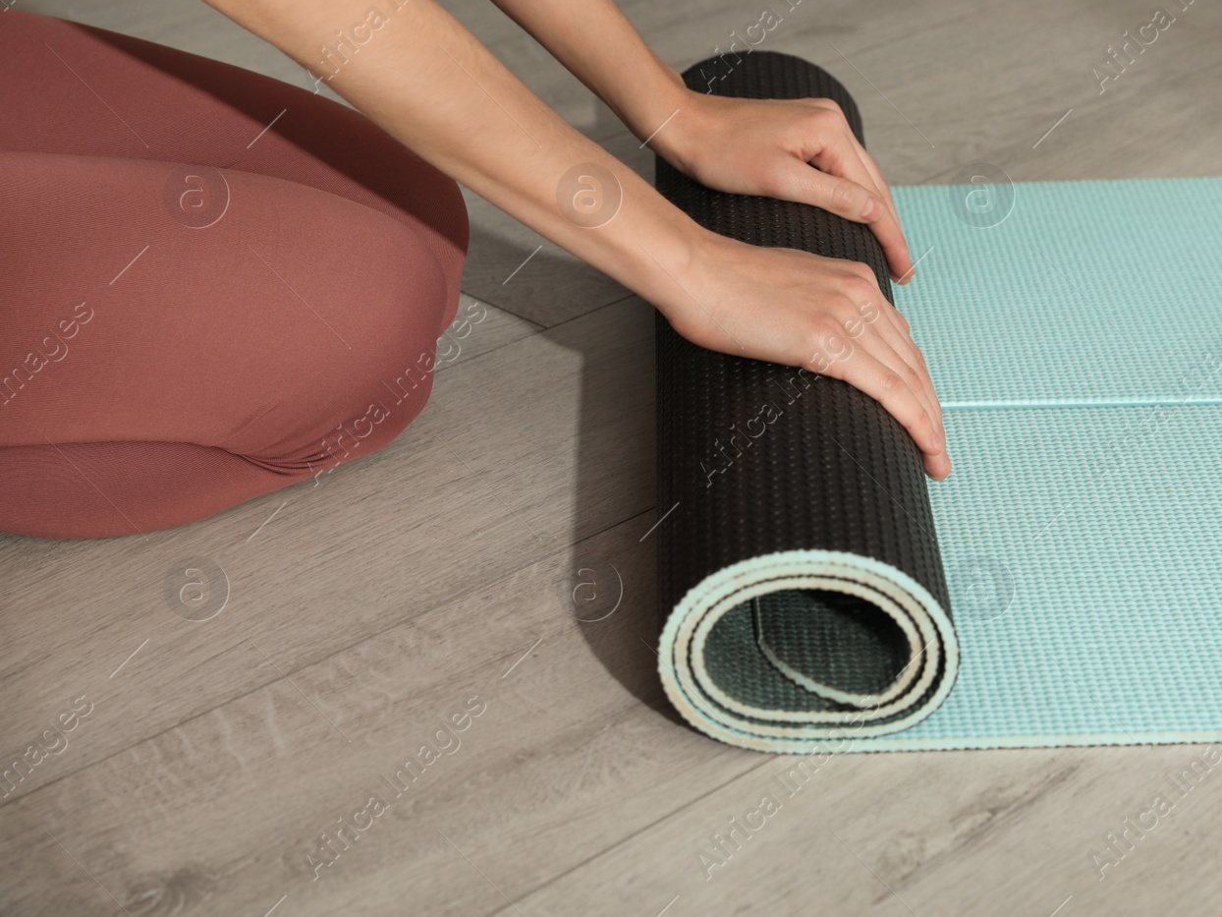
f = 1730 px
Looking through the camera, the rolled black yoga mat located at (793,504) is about 117.6 cm away.
